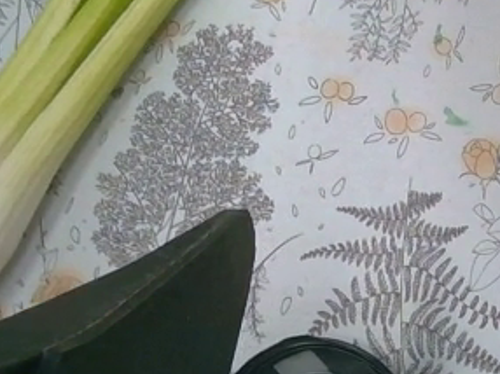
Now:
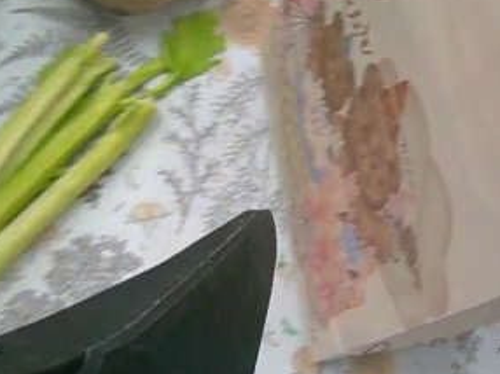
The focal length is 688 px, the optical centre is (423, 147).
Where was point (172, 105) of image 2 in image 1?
out of view
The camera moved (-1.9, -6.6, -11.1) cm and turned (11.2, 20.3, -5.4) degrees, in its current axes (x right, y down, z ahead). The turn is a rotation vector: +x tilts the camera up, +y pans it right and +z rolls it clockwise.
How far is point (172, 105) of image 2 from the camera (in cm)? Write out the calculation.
Same point in image 1: out of view, so can't triangulate
Depth by eye ≈ 44.8 cm
